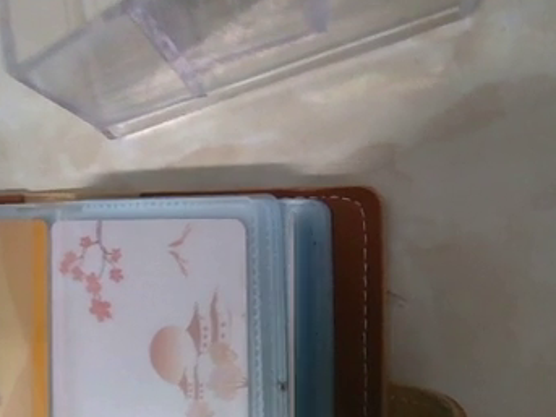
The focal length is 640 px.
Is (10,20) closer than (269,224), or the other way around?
(269,224)

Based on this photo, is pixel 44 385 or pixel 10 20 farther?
pixel 10 20

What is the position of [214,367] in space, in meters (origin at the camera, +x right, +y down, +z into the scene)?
(-0.013, 0.034, 0.134)

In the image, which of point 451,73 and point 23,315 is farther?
point 23,315

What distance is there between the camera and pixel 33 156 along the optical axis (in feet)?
0.576

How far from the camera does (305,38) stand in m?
0.141

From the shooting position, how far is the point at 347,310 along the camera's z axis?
0.130 meters

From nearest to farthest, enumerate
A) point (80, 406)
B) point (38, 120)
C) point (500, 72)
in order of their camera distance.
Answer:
1. point (500, 72)
2. point (80, 406)
3. point (38, 120)

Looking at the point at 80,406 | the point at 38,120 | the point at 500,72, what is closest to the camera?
the point at 500,72

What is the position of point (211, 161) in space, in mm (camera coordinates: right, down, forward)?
(-16, -11, 152)

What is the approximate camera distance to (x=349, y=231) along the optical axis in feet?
0.434

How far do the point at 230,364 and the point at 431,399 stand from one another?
4.2cm

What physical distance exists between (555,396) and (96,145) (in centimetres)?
12.2

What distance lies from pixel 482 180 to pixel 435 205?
1.0 centimetres

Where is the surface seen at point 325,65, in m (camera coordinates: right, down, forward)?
(0.010, -0.031, 0.139)

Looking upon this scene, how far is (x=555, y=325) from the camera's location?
0.119 m

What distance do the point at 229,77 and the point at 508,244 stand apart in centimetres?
7.2

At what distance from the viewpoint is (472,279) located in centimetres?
12.6

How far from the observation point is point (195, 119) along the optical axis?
15.3cm

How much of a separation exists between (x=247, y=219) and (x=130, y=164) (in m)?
0.045

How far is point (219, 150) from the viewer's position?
0.494 ft

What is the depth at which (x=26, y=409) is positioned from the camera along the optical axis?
0.160 metres
